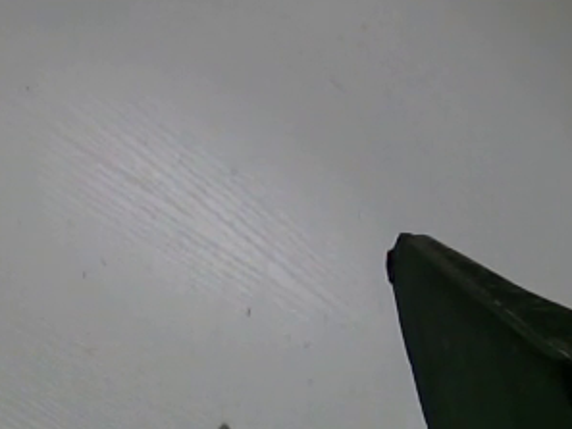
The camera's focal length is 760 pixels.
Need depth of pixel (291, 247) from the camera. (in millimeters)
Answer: The depth is 440 millimeters.
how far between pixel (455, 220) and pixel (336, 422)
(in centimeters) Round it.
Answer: The distance is about 15 centimeters.
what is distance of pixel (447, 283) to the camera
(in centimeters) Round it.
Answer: Roughly 13 centimeters from the viewpoint.
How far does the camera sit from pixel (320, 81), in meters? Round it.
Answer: I'd say 0.45 meters.
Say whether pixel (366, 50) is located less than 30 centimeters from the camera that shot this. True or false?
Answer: False.
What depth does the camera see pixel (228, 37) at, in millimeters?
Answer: I'd estimate 424 millimeters.
